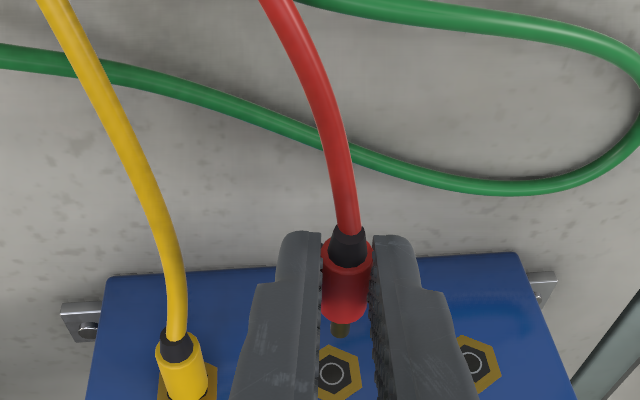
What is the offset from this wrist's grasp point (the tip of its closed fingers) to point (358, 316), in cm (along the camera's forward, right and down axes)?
(0.1, 0.4, 1.5)

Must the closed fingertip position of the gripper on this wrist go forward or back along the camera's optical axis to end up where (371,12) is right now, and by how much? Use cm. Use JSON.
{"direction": "back", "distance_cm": 3.7}

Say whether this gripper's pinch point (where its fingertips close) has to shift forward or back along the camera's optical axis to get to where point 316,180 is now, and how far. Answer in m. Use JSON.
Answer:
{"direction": "forward", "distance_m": 0.042}

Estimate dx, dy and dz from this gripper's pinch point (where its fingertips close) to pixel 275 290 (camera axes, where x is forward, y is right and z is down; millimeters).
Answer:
(-35, -17, 2)

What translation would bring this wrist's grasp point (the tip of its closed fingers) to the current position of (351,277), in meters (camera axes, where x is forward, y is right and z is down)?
(-0.015, 0.001, 0.002)

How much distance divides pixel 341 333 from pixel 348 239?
0.145 feet

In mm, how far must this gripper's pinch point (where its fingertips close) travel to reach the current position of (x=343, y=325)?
21

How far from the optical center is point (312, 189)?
208 millimetres

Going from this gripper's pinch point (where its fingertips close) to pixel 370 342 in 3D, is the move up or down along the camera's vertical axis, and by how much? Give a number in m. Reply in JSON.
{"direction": "down", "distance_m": 0.034}

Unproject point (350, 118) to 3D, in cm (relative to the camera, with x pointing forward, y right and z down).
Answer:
(18.6, 1.0, -2.6)

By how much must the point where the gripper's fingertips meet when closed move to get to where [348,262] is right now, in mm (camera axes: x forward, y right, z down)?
(-16, 0, -2)

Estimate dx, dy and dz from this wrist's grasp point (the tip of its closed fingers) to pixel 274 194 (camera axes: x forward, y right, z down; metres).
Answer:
(0.045, -0.023, -0.020)

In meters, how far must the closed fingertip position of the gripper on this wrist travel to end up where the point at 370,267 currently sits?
0.014

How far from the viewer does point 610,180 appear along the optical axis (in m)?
0.220

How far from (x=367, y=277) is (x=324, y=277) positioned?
1.1 cm

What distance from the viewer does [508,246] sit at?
0.245 meters

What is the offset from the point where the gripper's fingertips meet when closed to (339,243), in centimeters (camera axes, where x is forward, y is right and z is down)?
(-1.9, -0.2, -0.7)

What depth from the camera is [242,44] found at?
0.533 ft

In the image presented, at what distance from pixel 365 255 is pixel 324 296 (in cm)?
1.9

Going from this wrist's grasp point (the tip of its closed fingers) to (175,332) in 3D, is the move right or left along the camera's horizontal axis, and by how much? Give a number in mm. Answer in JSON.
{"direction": "left", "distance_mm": 51}
